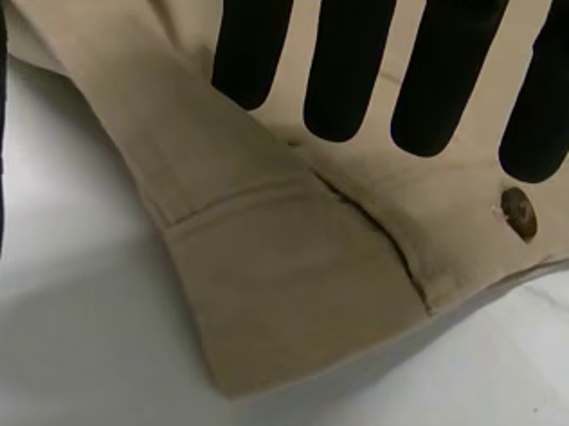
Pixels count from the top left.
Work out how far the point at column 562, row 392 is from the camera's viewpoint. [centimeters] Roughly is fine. 21 cm
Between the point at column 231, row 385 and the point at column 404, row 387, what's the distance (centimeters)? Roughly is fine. 5 cm
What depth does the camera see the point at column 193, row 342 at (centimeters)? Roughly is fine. 18 cm
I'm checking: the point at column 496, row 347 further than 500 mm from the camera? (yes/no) No
